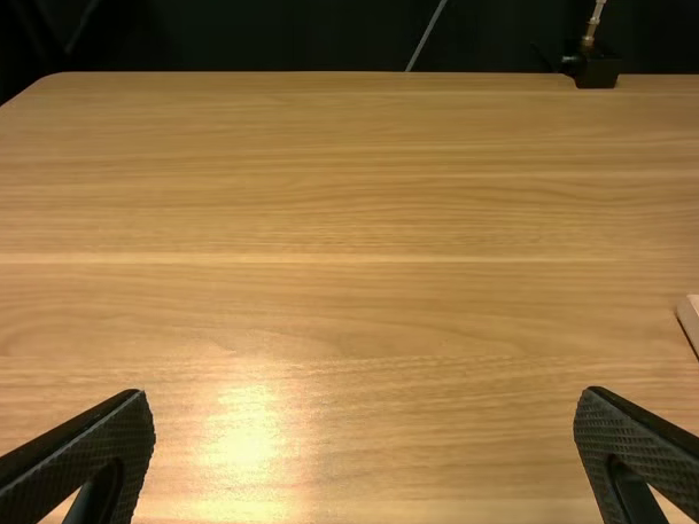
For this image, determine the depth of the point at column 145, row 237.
The depth is 33.3 cm.

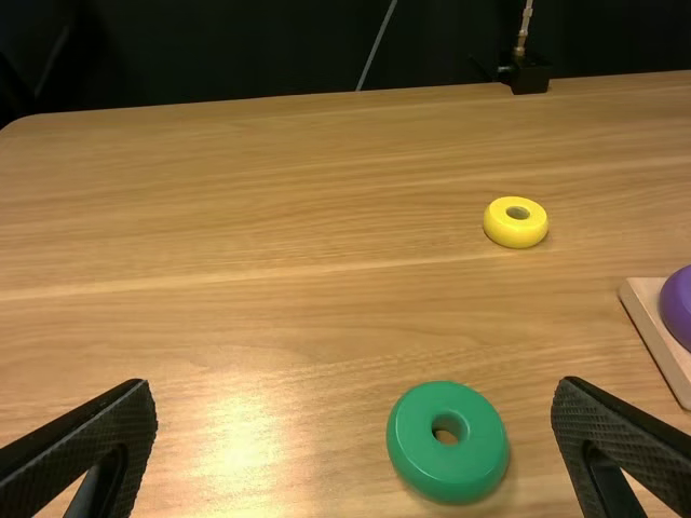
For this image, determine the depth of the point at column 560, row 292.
The depth is 28.7 cm.

